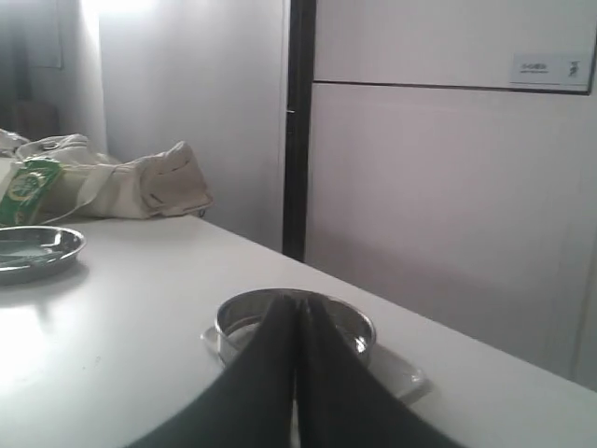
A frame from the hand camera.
If I'm looking through this camera, how far away is the beige bag at (140, 182)? A rough figure will do. Write numbers in words.
Answer: one hundred twenty-nine centimetres
Please give distance of the beige bag at (140, 182) from the sieve at (350, 322). A rough figure will do. Write numbers in words.
Answer: eighty-four centimetres
What's the distance to the sieve at (350, 322) from the camera position? A rough figure will do. Write numbers in words.
Answer: sixty-seven centimetres
Estimate, in the real 3D scene, the distance from the steel plate at (36, 250) to the green packet at (29, 188). A rough figure will do. Write numbers in words.
Answer: thirty-four centimetres
